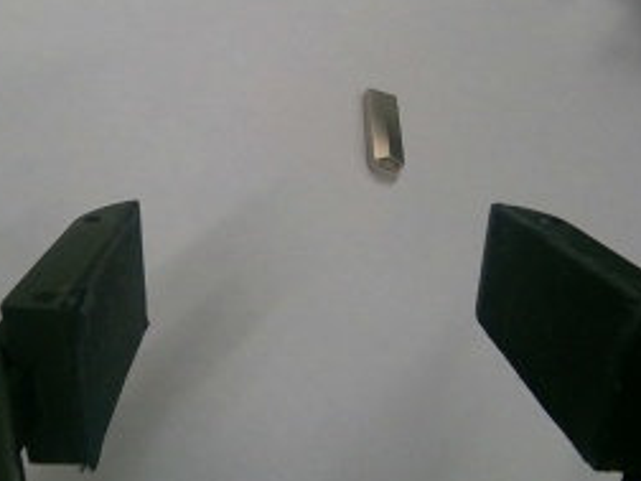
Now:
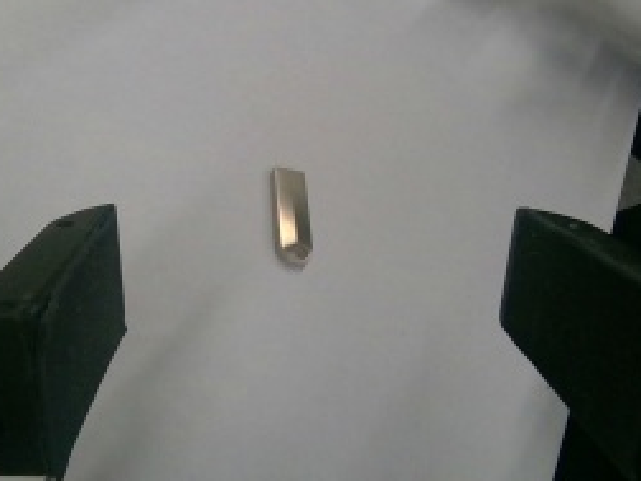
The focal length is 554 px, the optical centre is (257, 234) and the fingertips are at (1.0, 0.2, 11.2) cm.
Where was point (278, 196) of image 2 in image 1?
[371, 115]
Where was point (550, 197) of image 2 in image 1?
[635, 151]
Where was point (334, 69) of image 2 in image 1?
[425, 8]
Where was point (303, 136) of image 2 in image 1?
[395, 64]
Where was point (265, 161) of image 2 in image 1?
[358, 83]
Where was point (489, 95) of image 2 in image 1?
[579, 45]
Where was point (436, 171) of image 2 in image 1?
[523, 110]
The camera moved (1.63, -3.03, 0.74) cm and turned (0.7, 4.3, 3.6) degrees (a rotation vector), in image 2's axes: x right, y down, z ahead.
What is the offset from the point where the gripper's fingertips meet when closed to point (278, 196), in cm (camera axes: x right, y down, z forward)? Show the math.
Same point in image 1: (371, 115)
Lens distortion: small
Without the rotation = (371, 115) rotated by (-0.7, -4.3, -3.6) degrees = (321, 118)
Disparity in y = 118 − 196 = -78 px
Pixels from centre = 118 − 234 = -116 px
Depth = (focal length × move down − pixels from centre × move ahead) / disparity = (554 × (-3.03) − (-116) × 0.74) / (-78) = (-1678.62 − (-85.84)) / (-78) = -1592.78 / (-78) = 20.4 cm
Right of the camera = (x − centre x) × depth / focal length = (278 − 257) × 20.4 / 554 = 0.8 cm
Down from the camera = (y − centre y) × depth / focal length = (196 − 234) × 20.4 / 554 = -1.4 cm
From the fingertips = (right, down, depth) − fingertips = (0.8, -1.4, 20.4) − (1.0, 0.2, 11.2) = (-0.2, -1.6, 9.2) cm
Would the fingertips close on that exact spot? no
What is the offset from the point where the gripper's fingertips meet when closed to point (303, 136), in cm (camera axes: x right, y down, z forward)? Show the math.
Same point in image 1: (395, 64)
Lens distortion: small
Without the rotation = (395, 64) rotated by (-0.7, -4.3, -3.6) degrees = (341, 67)
Disparity in y = 67 − 136 = -69 px
Pixels from centre = 67 − 234 = -167 px
Depth = (focal length × move down − pixels from centre × move ahead) / disparity = (554 × (-3.03) − (-167) × 0.74) / (-69) = (-1678.62 − (-123.58)) / (-69) = -1555.04 / (-69) = 22.5 cm
Right of the camera = (x − centre x) × depth / focal length = (303 − 257) × 22.5 / 554 = 1.9 cm
Down from the camera = (y − centre y) × depth / focal length = (136 − 234) × 22.5 / 554 = -4.0 cm
From the fingertips = (right, down, depth) − fingertips = (1.9, -4.0, 22.5) − (1.0, 0.2, 11.2) = (0.9, -4.2, 11.3) cm
Would the fingertips close on that exact spot? no
